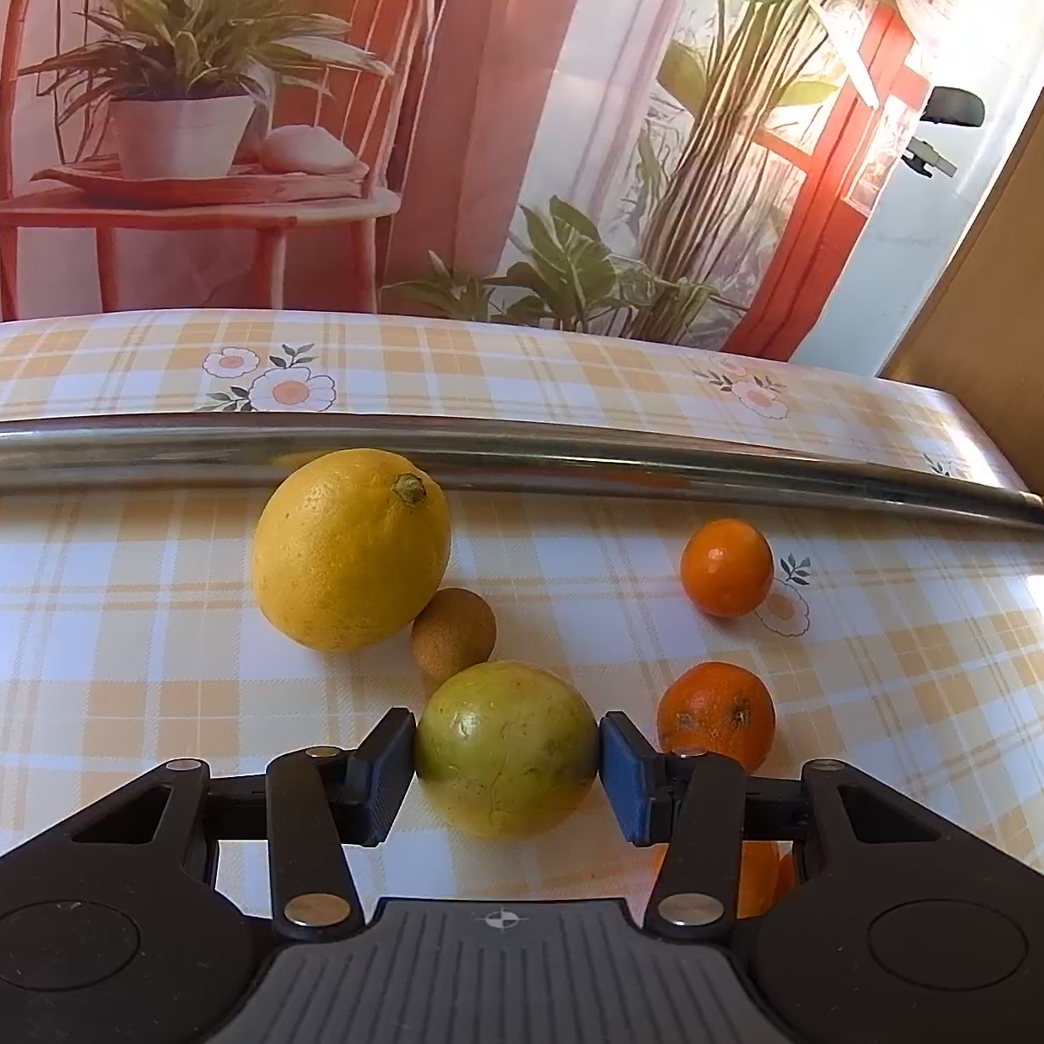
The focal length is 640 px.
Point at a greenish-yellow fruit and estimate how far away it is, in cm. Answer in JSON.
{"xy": [506, 746], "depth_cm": 12.7}
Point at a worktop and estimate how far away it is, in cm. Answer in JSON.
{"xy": [91, 661], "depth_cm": 16.7}
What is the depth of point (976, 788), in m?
0.213
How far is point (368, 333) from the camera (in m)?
0.308
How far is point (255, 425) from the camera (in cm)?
20.7
